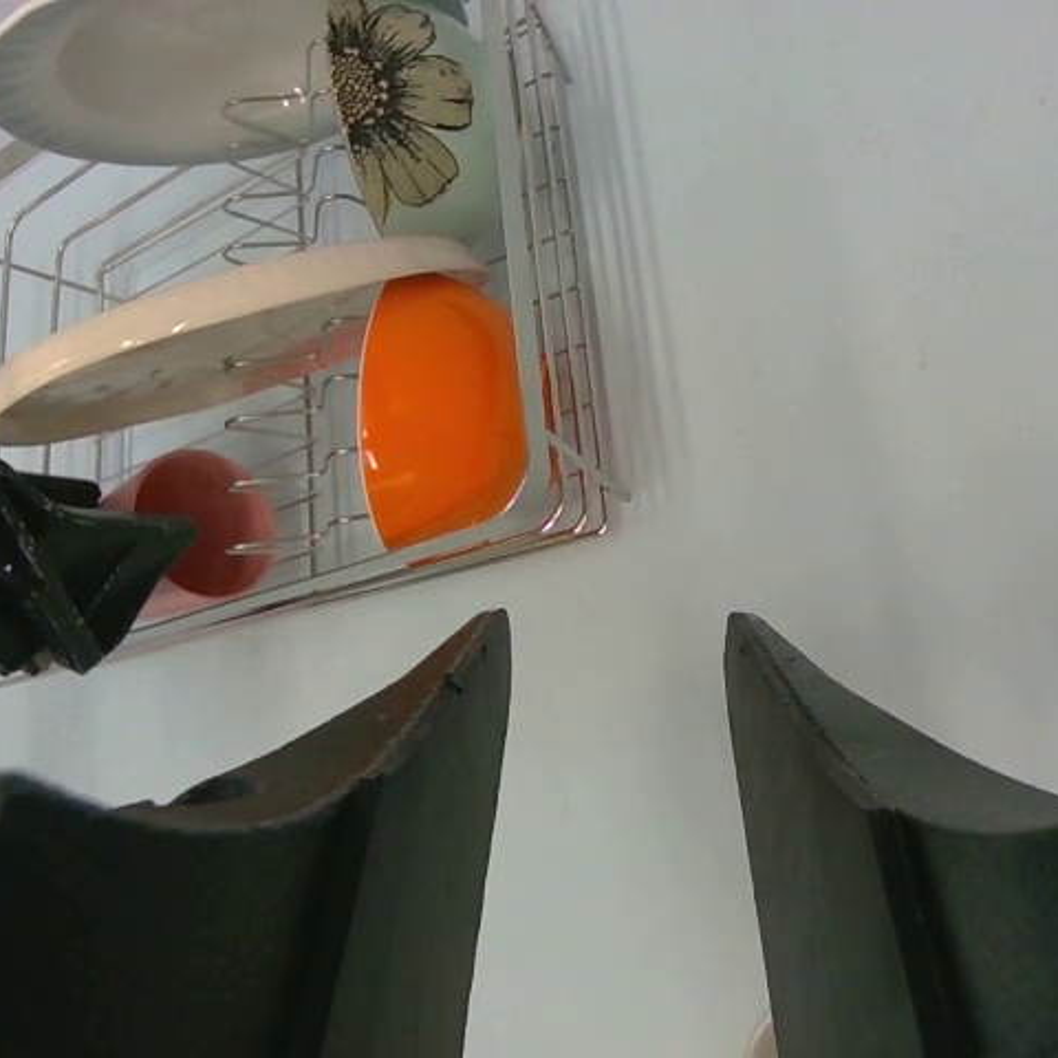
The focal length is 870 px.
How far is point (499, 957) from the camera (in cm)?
38.2
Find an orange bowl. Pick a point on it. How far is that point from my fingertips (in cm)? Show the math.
Where the fingertips would meet: at (615, 632), depth ≈ 14.9 cm
Orange bowl: at (444, 450), depth ≈ 28.9 cm
Ahead = object depth − fingertip depth = 28.9 − 14.9 = 14.0 cm
Right of the fingertips ≈ -5.9 cm
Down from the fingertips ≈ -4.5 cm
Distance = √(ahead² + right² + down²) = √(14.0² + (-5.9)² + (-4.5)²) = 15.8 cm
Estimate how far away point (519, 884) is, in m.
0.382
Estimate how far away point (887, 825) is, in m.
0.061
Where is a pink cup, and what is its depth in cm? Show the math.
Position in the image: (188, 483)
Edge pixels: (168, 455), (221, 601)
Size in pixels = √((221 − 168)² + (601 − 455)²) = 155 px
Actual size ≈ 7.4 cm
Distance = focal length × actual size / size in pixels = 870 × 7.4 / 155 = 41.5 cm
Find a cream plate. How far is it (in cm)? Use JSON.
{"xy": [203, 342], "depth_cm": 27.6}
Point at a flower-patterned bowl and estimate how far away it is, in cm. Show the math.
Position in the image: (408, 71)
Edge pixels: (343, 127), (490, 114)
Size in pixels = √((490 − 343)² + (127 − 114)²) = 148 px
Actual size ≈ 5.8 cm
Distance = focal length × actual size / size in pixels = 870 × 5.8 / 148 = 34.1 cm
